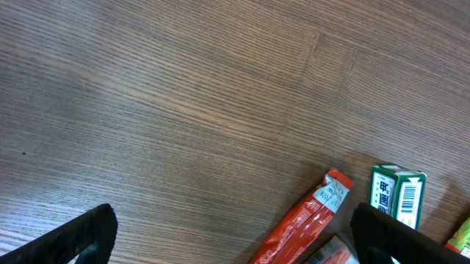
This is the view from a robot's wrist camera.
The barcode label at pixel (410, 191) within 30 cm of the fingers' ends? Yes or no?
Yes
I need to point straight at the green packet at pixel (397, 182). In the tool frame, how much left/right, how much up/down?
12.8 cm right / 4.4 cm down
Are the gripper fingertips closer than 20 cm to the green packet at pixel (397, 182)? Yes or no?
Yes
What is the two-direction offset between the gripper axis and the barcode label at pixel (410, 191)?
13.8 cm right / 5.1 cm down
